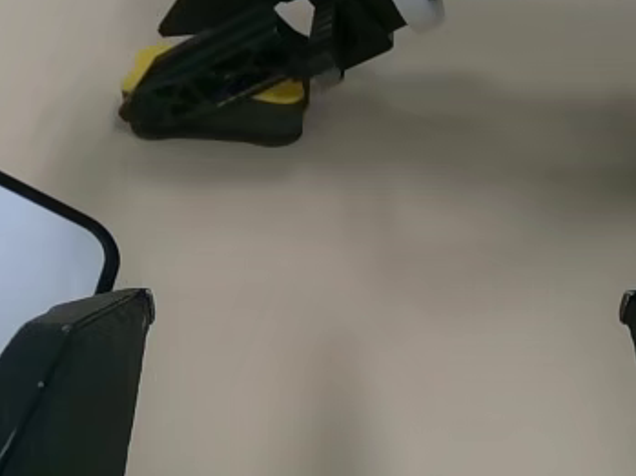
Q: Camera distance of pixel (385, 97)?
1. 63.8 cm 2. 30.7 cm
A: 2. 30.7 cm
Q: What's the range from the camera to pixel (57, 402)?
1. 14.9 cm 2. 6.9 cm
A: 2. 6.9 cm
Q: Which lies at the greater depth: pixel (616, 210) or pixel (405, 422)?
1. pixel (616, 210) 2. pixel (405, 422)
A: 1. pixel (616, 210)
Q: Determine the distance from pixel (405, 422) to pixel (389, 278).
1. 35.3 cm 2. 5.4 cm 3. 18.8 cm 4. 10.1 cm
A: 2. 5.4 cm
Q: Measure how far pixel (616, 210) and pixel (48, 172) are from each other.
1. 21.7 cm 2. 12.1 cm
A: 1. 21.7 cm
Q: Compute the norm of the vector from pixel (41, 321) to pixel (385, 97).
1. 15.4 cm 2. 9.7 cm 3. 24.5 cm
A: 3. 24.5 cm
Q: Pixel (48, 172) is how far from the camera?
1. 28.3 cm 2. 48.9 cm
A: 1. 28.3 cm
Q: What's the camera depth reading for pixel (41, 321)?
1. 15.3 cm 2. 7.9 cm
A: 2. 7.9 cm
